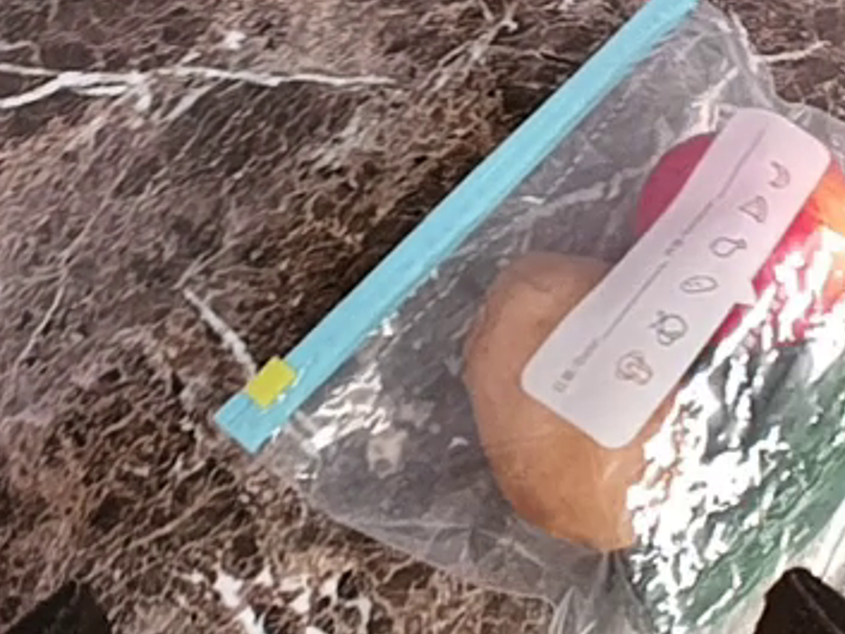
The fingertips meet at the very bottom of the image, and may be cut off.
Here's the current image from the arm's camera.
Please say whether the teal zipper strip lies to the right of the robot's hand. (yes/no) No
Distance the end effector must still advance to draw even with the teal zipper strip? Give it in mm. Tell me briefly. It's 130mm.
